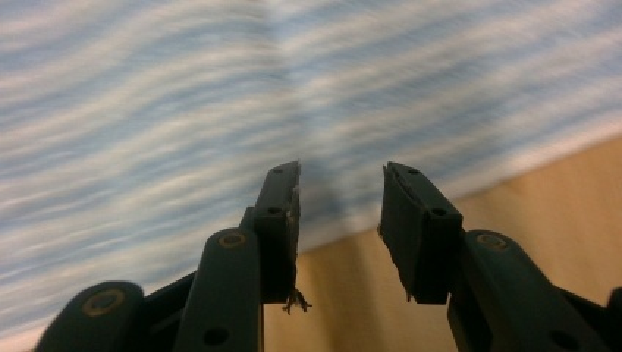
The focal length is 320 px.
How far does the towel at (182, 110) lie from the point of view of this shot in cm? 12.5
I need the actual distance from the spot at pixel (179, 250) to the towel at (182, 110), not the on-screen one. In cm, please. 5.5
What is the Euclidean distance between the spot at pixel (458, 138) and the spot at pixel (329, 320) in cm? 9.0
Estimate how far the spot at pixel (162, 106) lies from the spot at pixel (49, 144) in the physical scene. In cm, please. 4.6
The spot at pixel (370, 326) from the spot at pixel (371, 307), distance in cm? 0.8
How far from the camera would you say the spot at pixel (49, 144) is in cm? 12.3
